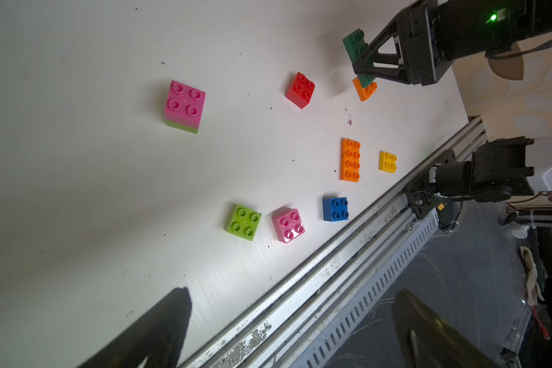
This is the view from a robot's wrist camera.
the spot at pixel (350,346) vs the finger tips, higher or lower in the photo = lower
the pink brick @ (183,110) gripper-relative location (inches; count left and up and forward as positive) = [4.1, 2.1, 5.8]
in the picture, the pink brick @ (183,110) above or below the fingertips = above
